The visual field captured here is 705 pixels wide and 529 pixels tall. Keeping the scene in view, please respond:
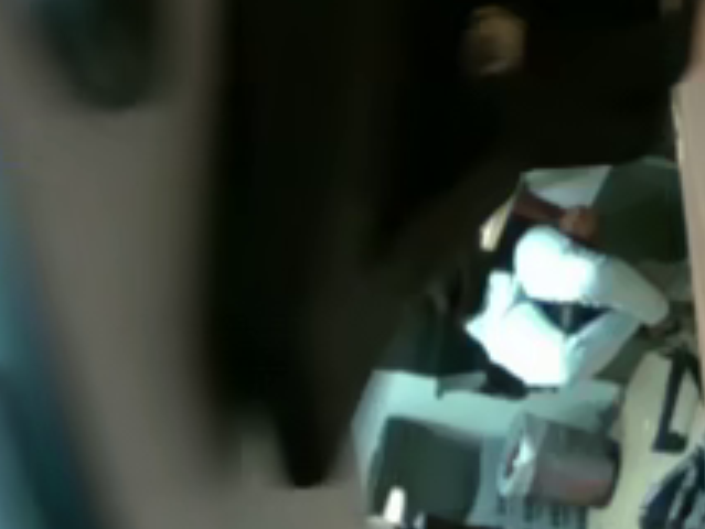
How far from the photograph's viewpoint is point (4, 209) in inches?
2.18

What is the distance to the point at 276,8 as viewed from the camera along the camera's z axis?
0.233 feet

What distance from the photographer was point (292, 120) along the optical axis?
0.228ft

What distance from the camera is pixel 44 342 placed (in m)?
0.057

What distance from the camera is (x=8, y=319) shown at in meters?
0.056

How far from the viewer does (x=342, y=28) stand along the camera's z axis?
0.235 ft

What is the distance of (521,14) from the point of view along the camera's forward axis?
12.1cm

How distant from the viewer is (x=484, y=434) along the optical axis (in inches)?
122.75
